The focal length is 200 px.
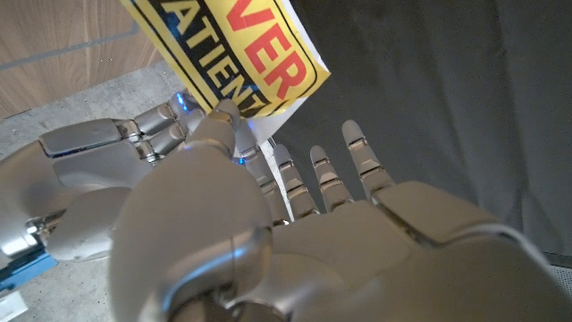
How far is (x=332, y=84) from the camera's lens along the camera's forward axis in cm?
54.8

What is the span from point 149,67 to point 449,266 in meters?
0.797

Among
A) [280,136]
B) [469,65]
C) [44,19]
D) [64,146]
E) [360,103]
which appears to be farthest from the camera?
[280,136]

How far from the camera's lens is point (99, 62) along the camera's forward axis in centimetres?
44.5

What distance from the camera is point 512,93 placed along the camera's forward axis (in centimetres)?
34.4

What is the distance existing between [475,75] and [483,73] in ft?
0.033

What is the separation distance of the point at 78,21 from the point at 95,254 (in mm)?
373

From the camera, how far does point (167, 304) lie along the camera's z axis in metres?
0.042

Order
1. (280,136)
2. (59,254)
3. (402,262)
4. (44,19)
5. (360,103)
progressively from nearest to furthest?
(402,262), (59,254), (44,19), (360,103), (280,136)

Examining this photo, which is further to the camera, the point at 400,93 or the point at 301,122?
the point at 301,122

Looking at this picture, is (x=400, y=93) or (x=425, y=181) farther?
(x=425, y=181)

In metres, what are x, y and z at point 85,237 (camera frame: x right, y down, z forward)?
(-0.123, 0.041, 0.125)

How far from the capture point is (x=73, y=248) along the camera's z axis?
12.3 cm

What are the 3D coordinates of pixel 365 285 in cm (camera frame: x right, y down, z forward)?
(2.1, 2.8, 5.0)

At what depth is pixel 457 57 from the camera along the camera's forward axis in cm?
36.2

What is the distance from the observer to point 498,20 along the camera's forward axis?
0.309 m

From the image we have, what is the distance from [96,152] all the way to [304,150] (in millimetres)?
679

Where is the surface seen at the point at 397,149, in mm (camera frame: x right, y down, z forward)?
(311, -40, 536)

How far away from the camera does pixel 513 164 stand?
397mm

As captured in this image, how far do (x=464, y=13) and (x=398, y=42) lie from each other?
9.9 cm

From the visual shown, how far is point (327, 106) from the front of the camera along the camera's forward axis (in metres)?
0.598

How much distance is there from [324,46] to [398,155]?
0.329 m
